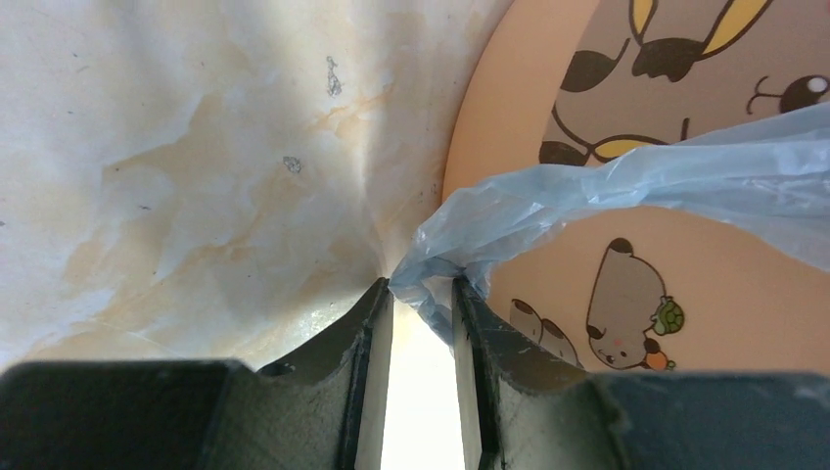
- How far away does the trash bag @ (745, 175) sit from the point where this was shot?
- Depth: 87 millimeters.
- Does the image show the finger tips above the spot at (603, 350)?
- Yes.
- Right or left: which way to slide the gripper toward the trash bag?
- Going by the photo, right.
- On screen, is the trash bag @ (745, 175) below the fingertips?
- No.
